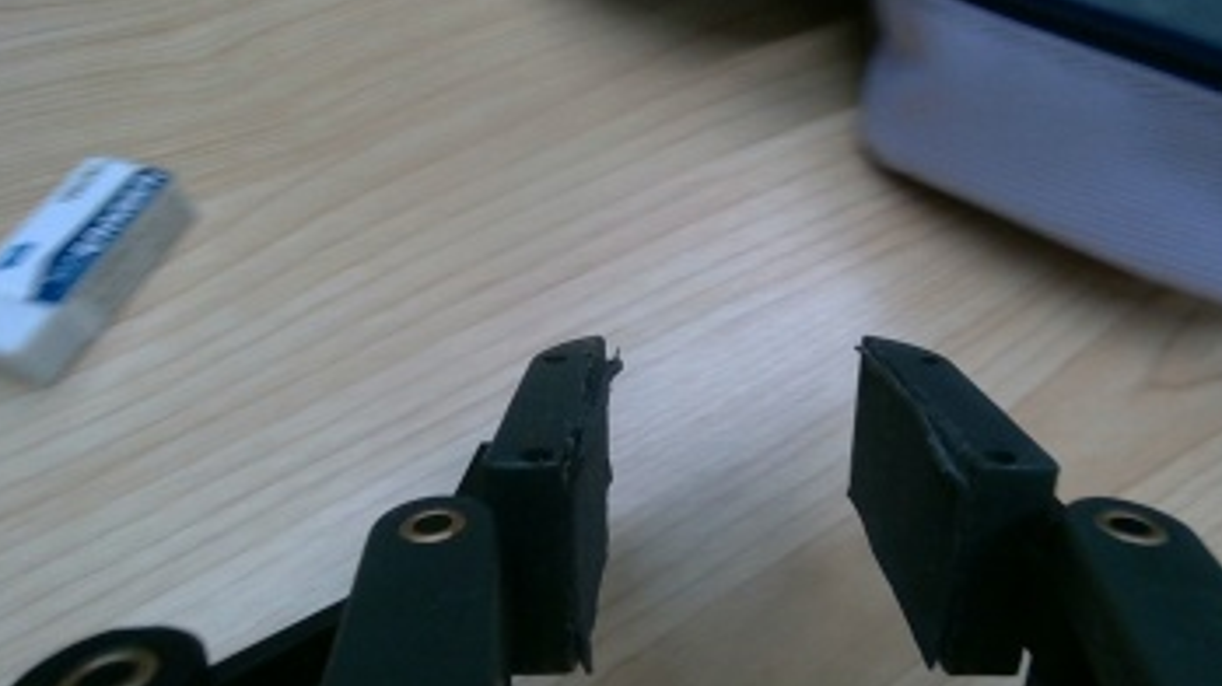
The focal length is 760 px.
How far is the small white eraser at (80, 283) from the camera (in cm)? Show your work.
Physical size ~ 2.1 cm
Opposite edges: (18, 228), (115, 314)
Size in pixels = sqrt((115 - 18)**2 + (314 - 228)**2) = 130 px
Distance = focal length * physical size / size in pixels = 760 * 2.1 / 130 = 12.3 cm
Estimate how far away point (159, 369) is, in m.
0.131
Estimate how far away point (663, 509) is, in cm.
12.1
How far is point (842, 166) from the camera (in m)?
0.164
